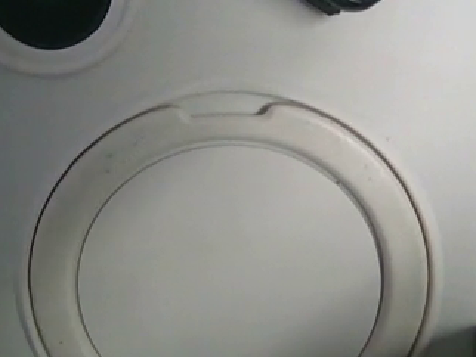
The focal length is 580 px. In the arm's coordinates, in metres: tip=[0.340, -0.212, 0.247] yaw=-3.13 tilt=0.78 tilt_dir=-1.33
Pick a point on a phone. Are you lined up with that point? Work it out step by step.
Phone: at (226, 183)
Going straight down, the gripper lands at: (231, 339)
Error right in the image: about 0.006 m
Error up in the image: about 0.020 m
Image right, in the arm's axes = (cos(yaw), sin(yaw)) = (cos(-3.13), sin(-3.13)) = (-1.000, -0.012)
Image up, in the arm's axes = (-sin(yaw), cos(yaw)) = (0.012, -1.000)
Move = error right * image right + error up * image up = 0.006 * (-1.000, -0.012) + 0.020 * (0.012, -1.000) = (-0.006, -0.020) m
New position = tip + move = (0.340, -0.212) + (-0.006, -0.020) = (0.334, -0.232) m
Length of the move = sqrt((-0.006)^2 + (-0.020)^2) = 0.021 m
Lined up (within 0.02 m)? 0.021 >= 0.02, so no
